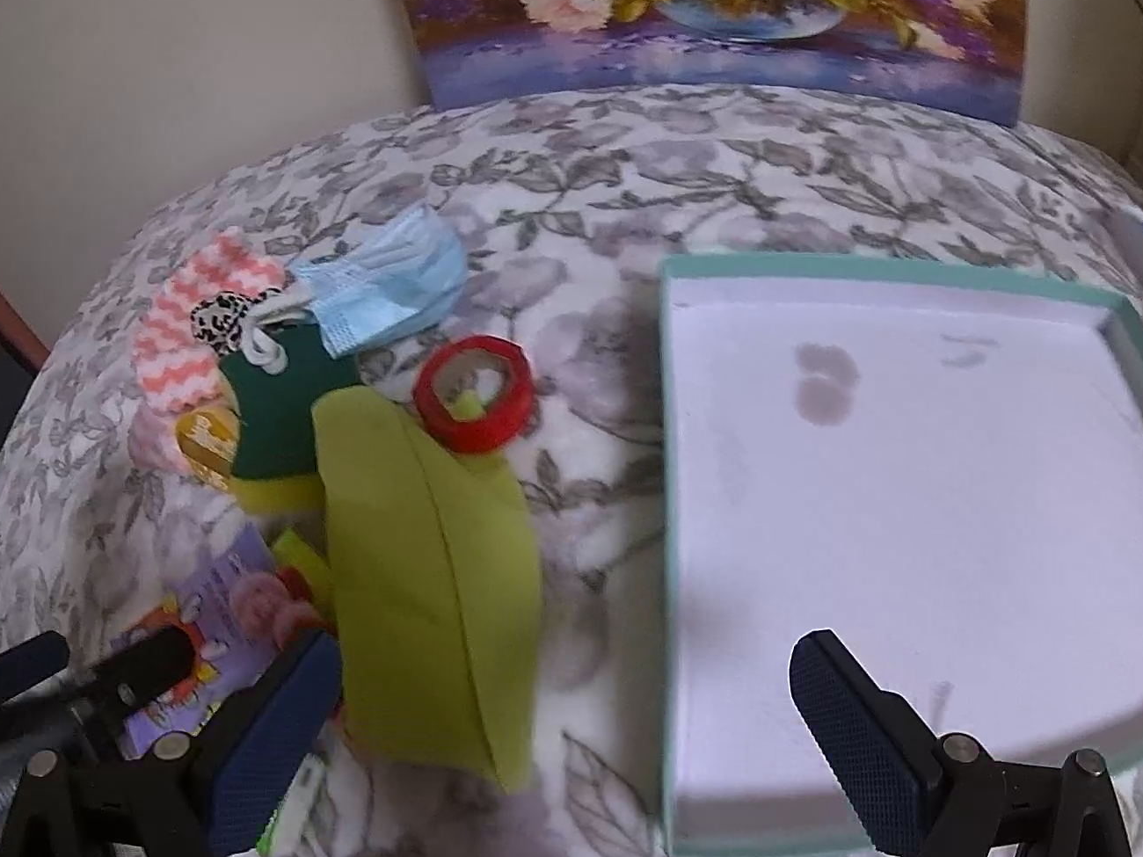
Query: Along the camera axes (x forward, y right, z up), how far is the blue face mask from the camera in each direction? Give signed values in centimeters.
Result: [22.7, -7.2, 8.7]
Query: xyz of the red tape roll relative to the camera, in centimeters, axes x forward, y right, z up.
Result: [24.5, -5.1, 5.1]
